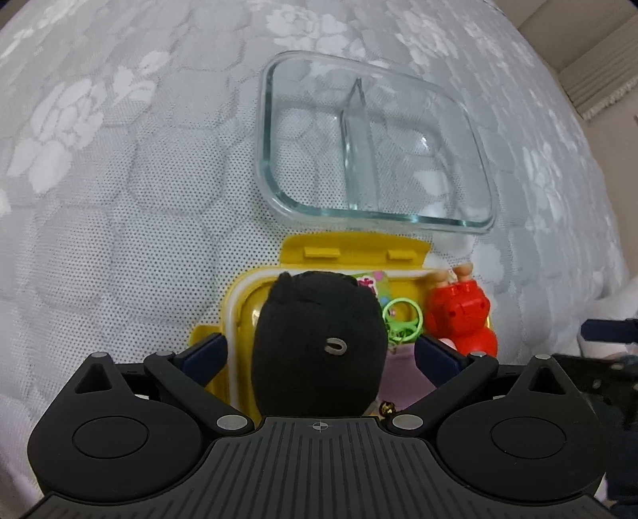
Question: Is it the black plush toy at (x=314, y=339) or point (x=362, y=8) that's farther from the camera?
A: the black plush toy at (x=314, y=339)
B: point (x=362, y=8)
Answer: B

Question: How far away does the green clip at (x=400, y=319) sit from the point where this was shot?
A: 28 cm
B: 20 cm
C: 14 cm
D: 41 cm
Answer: B

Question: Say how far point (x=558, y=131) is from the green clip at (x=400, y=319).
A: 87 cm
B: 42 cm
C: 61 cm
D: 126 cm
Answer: C

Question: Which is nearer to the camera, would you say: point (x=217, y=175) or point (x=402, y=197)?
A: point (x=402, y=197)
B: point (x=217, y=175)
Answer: B

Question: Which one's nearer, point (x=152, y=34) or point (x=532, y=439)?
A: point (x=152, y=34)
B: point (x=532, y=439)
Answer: B

